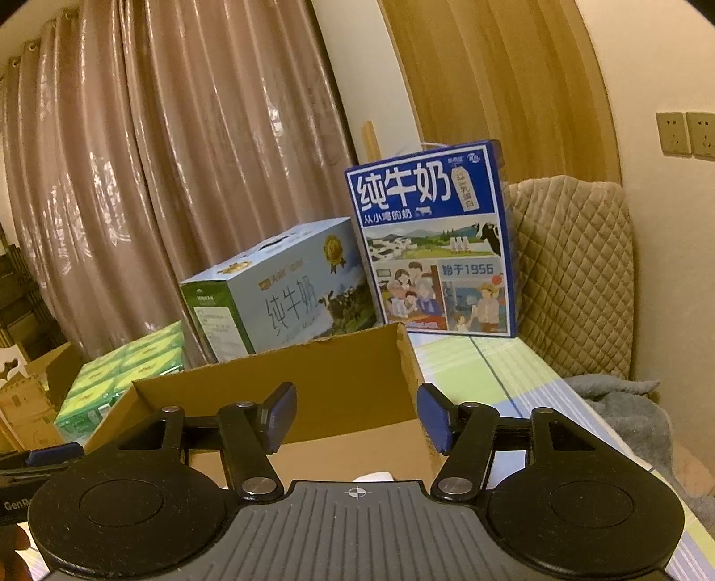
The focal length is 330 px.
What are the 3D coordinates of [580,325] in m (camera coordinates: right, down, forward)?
(0.456, 0.032, 0.573)

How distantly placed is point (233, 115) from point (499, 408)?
4.458ft

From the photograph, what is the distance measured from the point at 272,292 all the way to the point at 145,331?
134.8cm

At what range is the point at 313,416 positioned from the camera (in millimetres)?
354

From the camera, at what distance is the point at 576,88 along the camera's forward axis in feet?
1.548

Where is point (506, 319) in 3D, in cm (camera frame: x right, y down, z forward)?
(21.3, 1.4, 44.4)

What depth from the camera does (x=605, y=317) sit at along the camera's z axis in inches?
22.43

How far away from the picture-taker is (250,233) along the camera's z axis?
1.308m

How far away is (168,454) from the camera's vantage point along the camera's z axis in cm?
6.2

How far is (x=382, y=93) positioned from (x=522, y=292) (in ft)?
1.617

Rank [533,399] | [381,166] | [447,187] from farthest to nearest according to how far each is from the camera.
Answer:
[381,166]
[447,187]
[533,399]

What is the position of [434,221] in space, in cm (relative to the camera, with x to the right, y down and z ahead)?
(10.5, -12.0, 43.6)

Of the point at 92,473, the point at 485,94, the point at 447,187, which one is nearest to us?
the point at 92,473

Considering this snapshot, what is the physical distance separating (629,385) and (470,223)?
0.539 m

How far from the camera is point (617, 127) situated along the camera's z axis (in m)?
0.501

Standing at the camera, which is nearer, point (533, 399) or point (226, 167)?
point (533, 399)

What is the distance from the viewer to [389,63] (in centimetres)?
49.0

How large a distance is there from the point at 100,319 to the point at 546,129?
74.64 inches

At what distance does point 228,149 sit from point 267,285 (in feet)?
3.506

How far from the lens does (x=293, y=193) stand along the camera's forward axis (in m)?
1.235

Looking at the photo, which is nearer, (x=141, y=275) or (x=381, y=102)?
(x=381, y=102)

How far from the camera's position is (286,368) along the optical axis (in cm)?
32.7

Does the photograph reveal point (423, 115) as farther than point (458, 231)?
Yes
